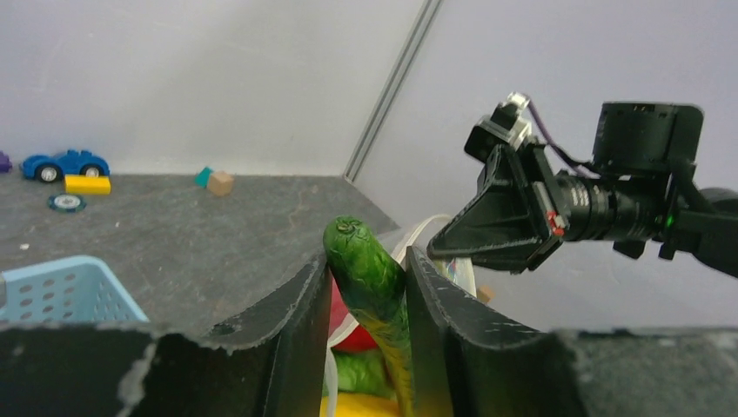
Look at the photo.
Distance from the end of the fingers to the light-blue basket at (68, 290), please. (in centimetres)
33.7 cm

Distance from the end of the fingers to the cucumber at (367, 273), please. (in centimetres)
1.9 cm

